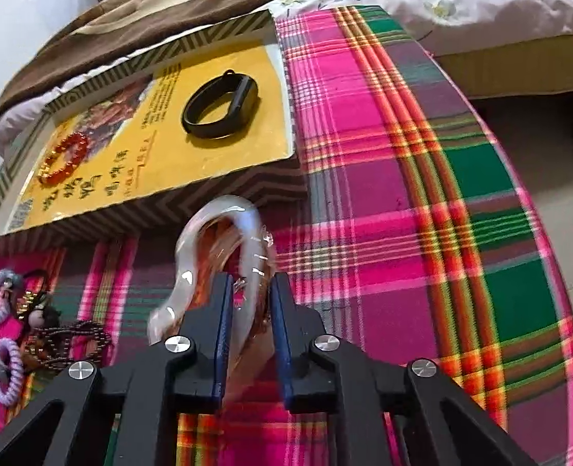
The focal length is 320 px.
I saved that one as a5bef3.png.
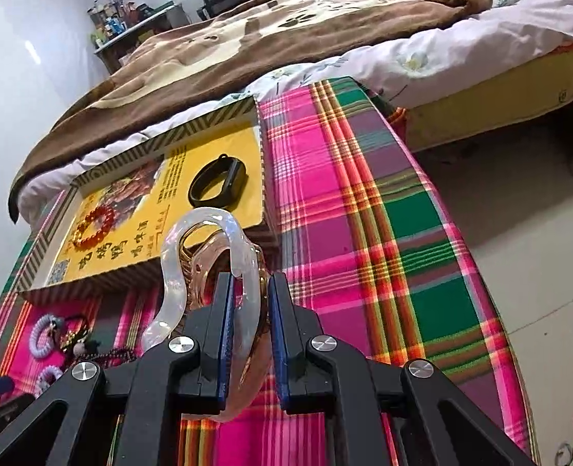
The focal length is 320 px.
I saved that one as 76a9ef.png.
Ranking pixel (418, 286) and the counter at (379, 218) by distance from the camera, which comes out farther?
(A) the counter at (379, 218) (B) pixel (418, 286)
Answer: A
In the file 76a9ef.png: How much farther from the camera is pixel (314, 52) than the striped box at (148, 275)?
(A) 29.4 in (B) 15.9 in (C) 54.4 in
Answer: B
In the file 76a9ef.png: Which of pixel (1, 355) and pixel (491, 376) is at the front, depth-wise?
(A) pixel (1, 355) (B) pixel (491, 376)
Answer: B
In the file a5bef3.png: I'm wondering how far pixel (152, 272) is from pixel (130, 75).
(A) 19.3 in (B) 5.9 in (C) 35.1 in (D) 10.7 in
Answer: D
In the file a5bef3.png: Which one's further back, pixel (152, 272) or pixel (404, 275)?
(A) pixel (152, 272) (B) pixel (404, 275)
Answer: A
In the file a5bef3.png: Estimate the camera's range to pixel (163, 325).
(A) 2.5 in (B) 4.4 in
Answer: B
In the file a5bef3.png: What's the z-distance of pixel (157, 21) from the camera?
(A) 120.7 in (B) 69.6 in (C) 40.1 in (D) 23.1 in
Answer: D
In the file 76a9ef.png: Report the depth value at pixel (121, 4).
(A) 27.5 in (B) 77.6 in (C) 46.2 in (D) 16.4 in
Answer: B
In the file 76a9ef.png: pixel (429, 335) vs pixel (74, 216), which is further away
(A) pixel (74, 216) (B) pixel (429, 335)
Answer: A
